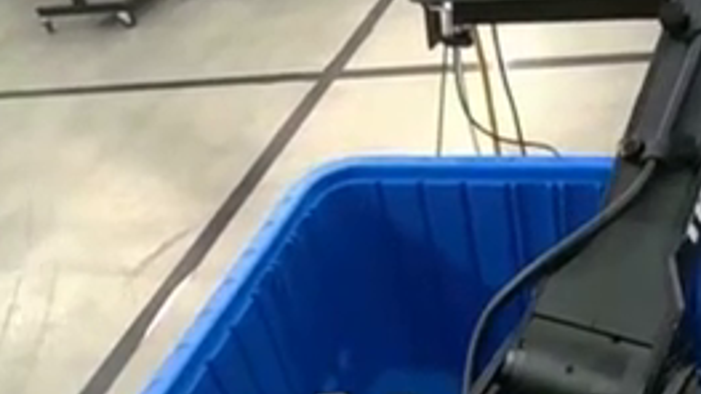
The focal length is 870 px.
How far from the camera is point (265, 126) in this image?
3.385 m

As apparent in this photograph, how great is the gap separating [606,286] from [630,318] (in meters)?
0.019

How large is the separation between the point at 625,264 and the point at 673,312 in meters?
0.030

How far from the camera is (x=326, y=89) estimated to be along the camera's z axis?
353.2cm

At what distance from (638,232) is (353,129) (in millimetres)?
2827

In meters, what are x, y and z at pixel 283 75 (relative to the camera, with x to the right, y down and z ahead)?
(-0.290, -0.507, 3.721)

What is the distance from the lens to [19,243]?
9.983 ft

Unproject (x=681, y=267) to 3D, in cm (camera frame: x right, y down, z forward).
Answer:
(14.3, 3.1, 38.4)

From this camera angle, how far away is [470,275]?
68.3 cm

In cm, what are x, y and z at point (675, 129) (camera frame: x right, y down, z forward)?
(14.6, -3.0, 40.6)

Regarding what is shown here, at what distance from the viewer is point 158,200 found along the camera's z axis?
308.6 cm

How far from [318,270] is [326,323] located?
45mm

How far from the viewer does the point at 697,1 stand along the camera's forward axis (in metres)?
0.428

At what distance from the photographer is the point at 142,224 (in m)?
2.968

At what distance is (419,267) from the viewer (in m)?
0.698

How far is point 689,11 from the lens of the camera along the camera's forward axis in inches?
16.79
